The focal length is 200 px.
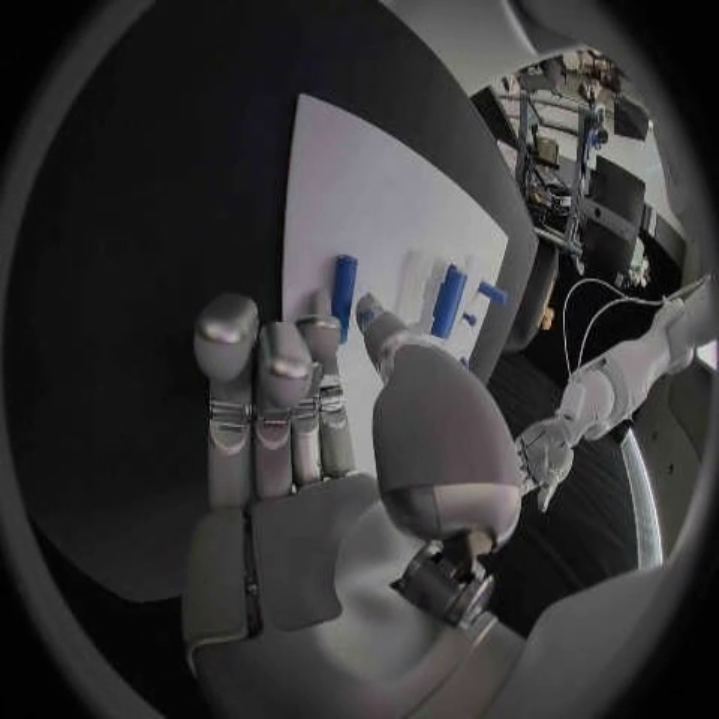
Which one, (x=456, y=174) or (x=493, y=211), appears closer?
(x=456, y=174)

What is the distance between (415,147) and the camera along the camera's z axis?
0.409 ft

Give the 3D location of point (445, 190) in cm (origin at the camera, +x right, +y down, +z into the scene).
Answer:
(8.9, -13.0, 15.7)

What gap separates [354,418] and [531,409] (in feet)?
6.496

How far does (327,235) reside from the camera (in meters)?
0.121

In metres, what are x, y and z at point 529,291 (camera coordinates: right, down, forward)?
(1.161, -0.356, 1.001)

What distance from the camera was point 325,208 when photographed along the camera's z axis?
11.3 cm

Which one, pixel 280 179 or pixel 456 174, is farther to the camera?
pixel 456 174

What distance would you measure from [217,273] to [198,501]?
7.81 inches

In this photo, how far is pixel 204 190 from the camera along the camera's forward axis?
0.075 meters

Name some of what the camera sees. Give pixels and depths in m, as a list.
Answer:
- peg (348, 277): 0.128 m

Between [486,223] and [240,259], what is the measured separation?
11.53 inches

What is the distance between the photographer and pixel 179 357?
0.104 m

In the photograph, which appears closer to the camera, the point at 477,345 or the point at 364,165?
the point at 364,165

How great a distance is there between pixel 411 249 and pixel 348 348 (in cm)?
9.0

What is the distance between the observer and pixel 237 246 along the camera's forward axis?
99mm

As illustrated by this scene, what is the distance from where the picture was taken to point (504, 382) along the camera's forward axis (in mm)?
1546

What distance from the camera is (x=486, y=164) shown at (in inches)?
6.91
